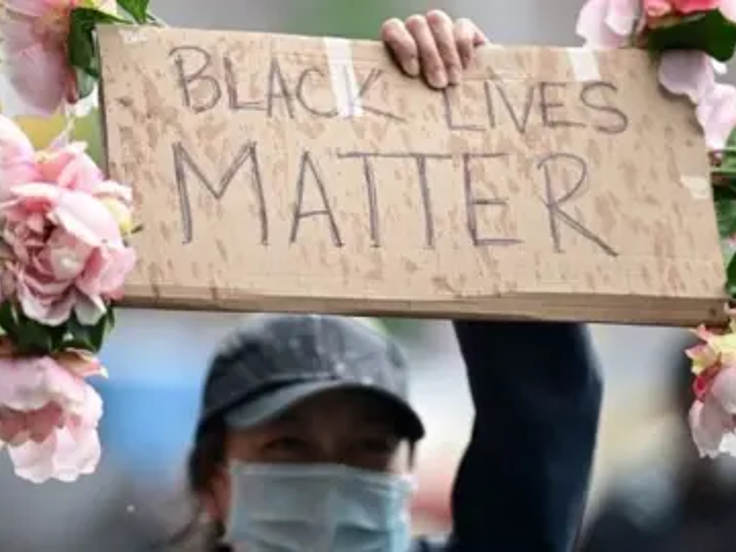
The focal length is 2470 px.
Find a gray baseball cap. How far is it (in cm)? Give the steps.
Position in the image: (303, 369)
Opposite edges: (209, 373), (405, 366)
Span in the image = √((405 − 209)² + (373 − 366)²) = 196 px
Real span ≈ 18.8 cm
Distance from the camera = focal length × real span / span in the image = 2470 × 18.8 / 196 = 236.9 cm
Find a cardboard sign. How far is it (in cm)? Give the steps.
Position in the image: (405, 180)
Opposite edges: (111, 150), (712, 217)
Span in the image = √((712 − 111)² + (217 − 150)²) = 605 px
Real span ≈ 48.1 cm
Distance from the camera = focal length × real span / span in the image = 2470 × 48.1 / 605 = 196.4 cm
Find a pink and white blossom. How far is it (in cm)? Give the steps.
Position in the image: (64, 246)
Opposite edges: (58, 164), (66, 319)
Span in the image = √((66 − 58)² + (319 − 164)²) = 155 px
Real span ≈ 11.3 cm
Distance from the camera = focal length × real span / span in the image = 2470 × 11.3 / 155 = 180.1 cm
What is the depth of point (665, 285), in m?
1.987
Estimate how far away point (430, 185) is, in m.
1.968
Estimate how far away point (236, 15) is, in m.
2.796
